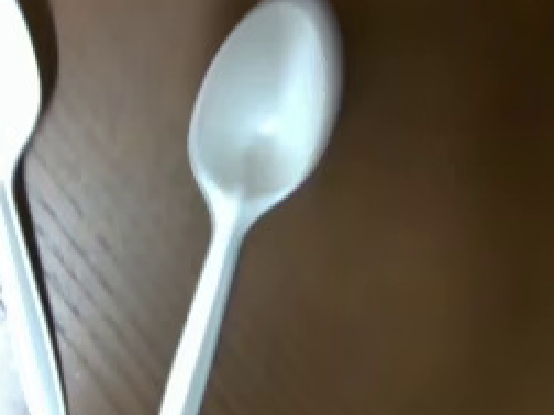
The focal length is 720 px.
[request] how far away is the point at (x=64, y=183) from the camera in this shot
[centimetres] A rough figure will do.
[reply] 21
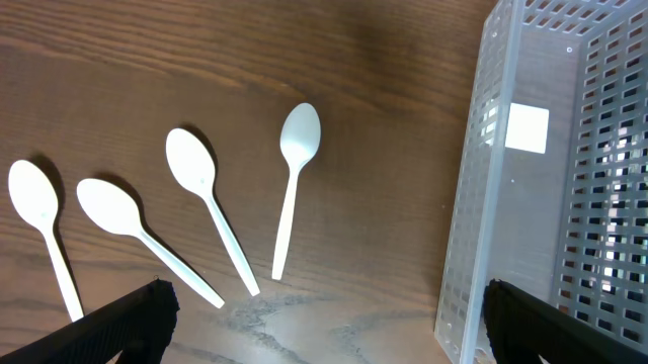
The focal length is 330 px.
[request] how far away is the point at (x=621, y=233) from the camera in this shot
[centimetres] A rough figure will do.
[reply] 25
